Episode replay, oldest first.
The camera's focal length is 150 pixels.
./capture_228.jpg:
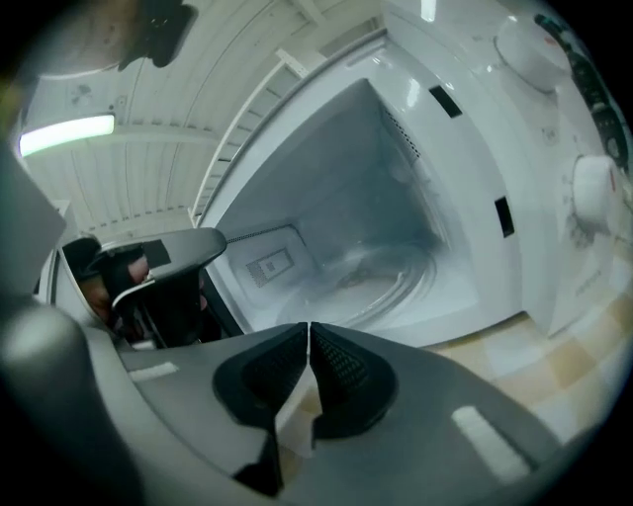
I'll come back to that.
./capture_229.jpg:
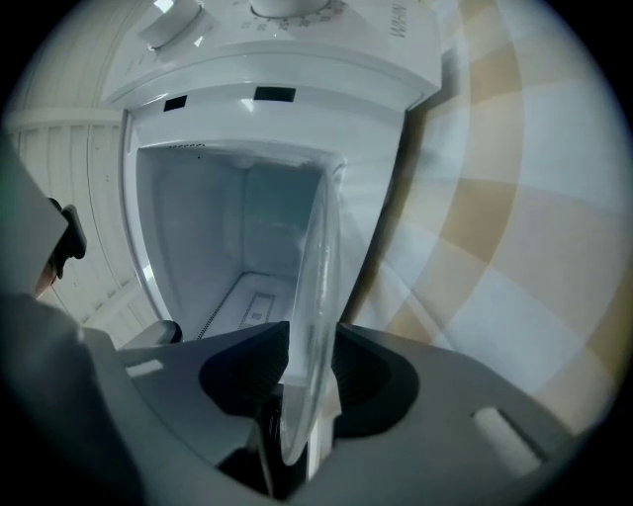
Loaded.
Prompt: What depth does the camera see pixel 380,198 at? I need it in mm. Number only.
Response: 87

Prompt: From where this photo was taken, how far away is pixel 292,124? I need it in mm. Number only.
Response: 73

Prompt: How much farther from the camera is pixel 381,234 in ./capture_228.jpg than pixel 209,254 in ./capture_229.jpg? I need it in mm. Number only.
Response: 83

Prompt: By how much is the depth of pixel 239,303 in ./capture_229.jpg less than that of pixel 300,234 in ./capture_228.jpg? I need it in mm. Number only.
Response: 101

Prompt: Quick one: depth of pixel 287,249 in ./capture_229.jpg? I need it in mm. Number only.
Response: 371

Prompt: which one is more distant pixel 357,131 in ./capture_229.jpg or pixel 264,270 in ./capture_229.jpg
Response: pixel 264,270 in ./capture_229.jpg

